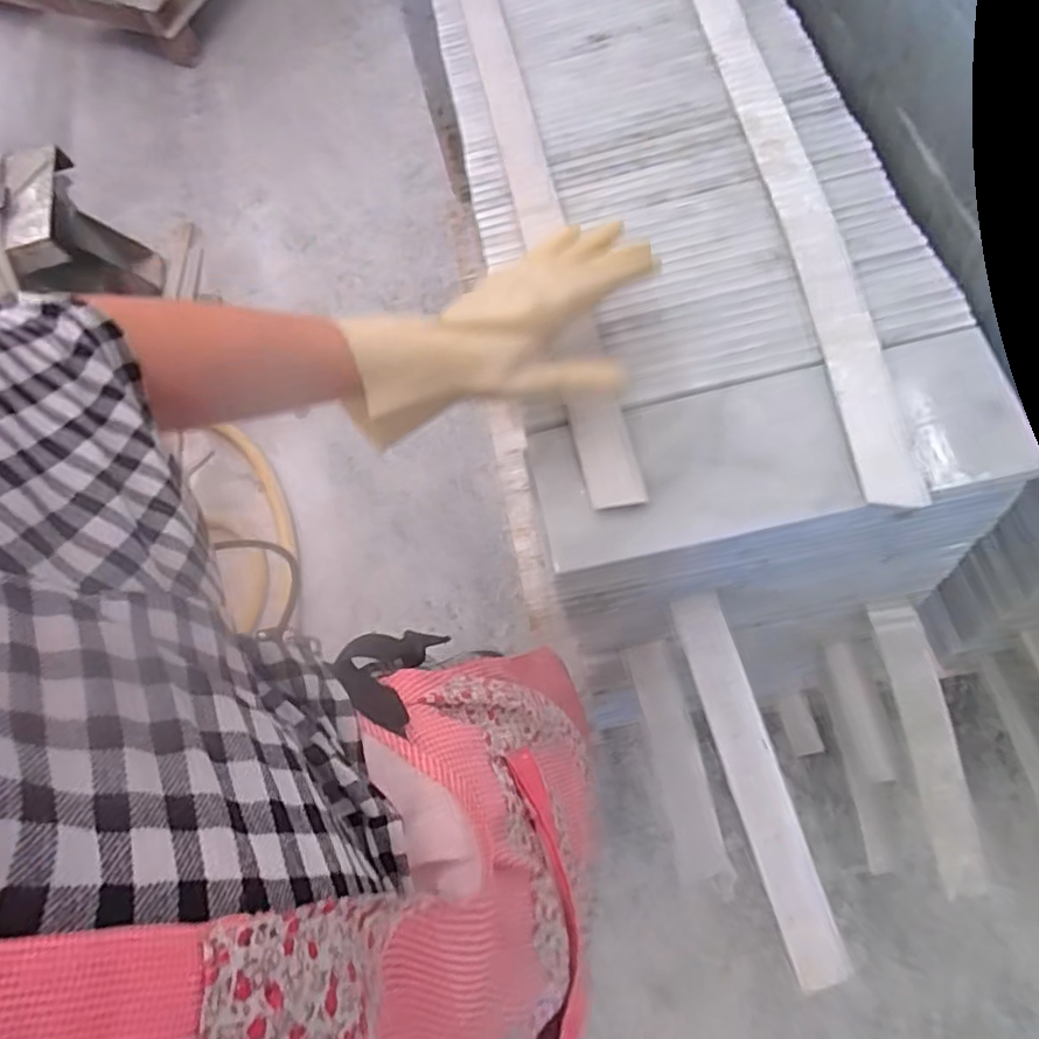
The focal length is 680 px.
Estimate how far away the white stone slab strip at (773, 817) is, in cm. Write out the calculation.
Edges: (690, 599), (829, 987)
Real span ≈ 28.9 cm
Apparent span = √((829 - 690)² + (987 - 599)²) = 412 px
Depth = focal length · real span / apparent span = 680 · 28.9 / 412 = 47.7 cm
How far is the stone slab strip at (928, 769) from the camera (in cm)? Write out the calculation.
Edges: (892, 608), (971, 896)
Real span ≈ 24.6 cm
Apparent span = √((971 - 892)² + (896 - 608)²) = 299 px
Depth = focal length · real span / apparent span = 680 · 24.6 / 299 = 55.9 cm
